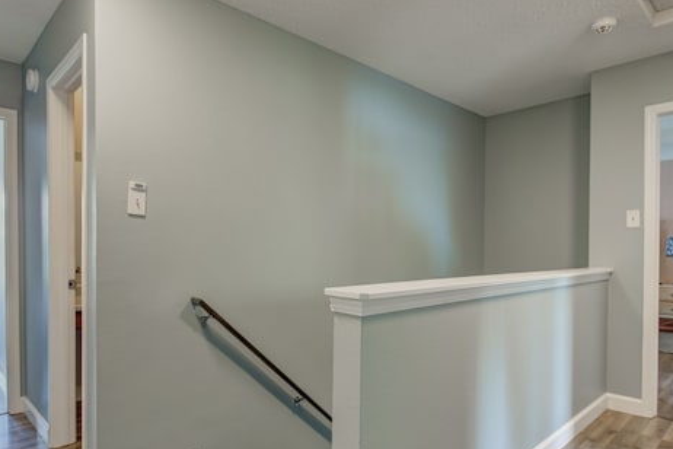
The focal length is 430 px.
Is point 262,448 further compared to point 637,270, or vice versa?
point 637,270

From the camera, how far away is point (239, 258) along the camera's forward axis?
2.30 metres

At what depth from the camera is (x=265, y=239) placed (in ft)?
8.00

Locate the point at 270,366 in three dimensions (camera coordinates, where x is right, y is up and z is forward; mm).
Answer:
(-370, -790, 2347)

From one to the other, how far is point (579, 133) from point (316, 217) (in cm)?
249

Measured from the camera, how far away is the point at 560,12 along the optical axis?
2.49 meters

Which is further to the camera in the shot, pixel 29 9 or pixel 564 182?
pixel 564 182

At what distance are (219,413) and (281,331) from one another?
1.86ft

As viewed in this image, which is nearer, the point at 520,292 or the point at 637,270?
the point at 520,292

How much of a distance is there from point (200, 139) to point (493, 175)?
10.2 ft

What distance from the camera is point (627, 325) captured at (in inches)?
121

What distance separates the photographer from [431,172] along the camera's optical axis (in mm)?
3768

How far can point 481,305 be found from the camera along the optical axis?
1.80 m

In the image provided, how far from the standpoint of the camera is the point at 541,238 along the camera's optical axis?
3.99 metres

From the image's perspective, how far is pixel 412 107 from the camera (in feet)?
11.8

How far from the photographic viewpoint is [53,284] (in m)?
2.30

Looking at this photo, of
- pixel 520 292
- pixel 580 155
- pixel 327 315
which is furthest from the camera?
pixel 580 155

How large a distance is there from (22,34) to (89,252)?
1637mm

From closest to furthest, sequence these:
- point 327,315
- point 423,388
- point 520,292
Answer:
1. point 423,388
2. point 520,292
3. point 327,315

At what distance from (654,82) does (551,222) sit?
128 centimetres

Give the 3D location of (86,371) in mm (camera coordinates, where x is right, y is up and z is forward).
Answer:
(-1103, -646, 1820)

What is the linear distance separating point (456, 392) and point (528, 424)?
738 millimetres

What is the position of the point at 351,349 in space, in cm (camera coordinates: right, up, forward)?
(5, -39, 132)
